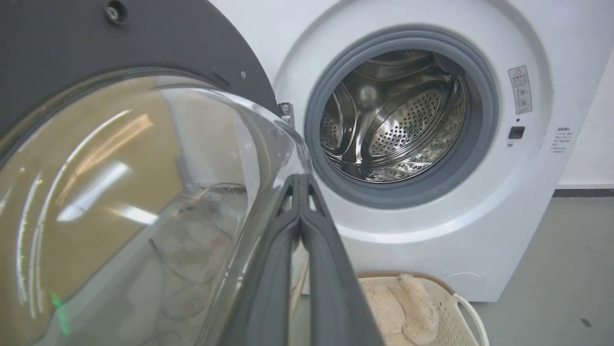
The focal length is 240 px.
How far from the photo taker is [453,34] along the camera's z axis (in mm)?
344

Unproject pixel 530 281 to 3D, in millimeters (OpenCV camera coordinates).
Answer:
(656, 335, 641)

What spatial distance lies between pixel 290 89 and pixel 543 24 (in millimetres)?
383

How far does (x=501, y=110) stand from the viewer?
38.5 centimetres

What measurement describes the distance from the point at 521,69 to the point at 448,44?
0.127 m

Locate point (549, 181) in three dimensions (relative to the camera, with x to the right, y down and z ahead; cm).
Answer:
(45.2, 2.8, 41.0)

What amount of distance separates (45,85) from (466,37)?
47.3 cm

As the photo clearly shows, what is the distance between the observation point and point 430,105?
0.713 metres

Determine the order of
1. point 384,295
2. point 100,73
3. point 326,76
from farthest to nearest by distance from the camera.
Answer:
point 384,295 → point 326,76 → point 100,73

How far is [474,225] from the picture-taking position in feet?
1.557

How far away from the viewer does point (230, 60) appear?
0.837 feet

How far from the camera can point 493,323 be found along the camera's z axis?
0.556 metres

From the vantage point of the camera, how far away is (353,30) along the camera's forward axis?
36.1cm

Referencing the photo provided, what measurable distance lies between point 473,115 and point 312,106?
0.948 ft

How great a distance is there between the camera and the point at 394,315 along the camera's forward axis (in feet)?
1.516

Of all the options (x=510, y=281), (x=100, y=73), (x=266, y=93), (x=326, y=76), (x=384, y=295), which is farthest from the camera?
(x=510, y=281)

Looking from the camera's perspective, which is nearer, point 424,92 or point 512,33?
point 512,33

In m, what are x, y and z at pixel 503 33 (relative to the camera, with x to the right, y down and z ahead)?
(0.297, -0.198, 0.333)

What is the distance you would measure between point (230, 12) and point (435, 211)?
530mm

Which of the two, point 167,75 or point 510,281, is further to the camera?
point 510,281

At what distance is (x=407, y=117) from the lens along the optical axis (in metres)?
0.753

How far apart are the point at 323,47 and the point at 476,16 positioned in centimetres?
22.8

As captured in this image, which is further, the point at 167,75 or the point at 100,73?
the point at 167,75
